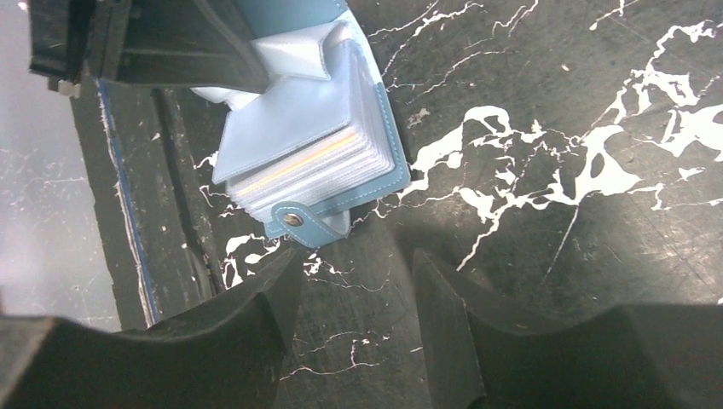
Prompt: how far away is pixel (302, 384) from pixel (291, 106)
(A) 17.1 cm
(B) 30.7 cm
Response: (A)

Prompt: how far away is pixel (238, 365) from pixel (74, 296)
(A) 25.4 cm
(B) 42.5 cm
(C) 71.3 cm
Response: (B)

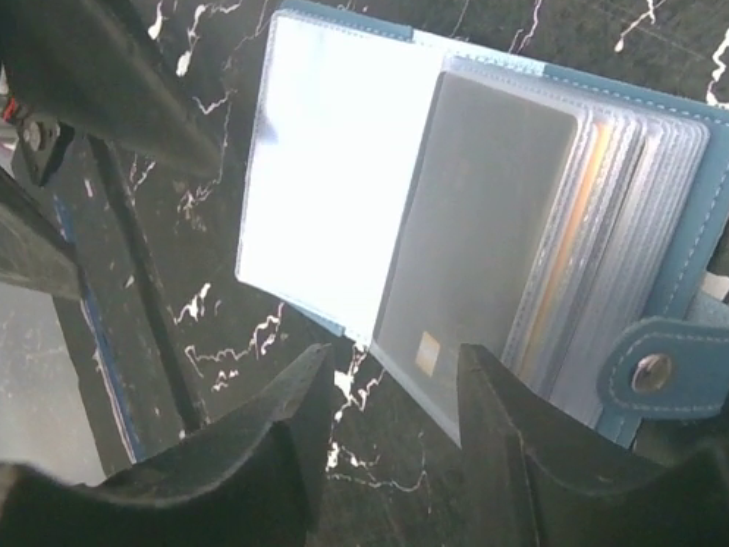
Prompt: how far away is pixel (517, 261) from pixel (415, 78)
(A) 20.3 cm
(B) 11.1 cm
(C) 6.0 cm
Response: (C)

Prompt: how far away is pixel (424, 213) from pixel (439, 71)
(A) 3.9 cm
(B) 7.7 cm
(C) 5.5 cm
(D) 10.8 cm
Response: (A)

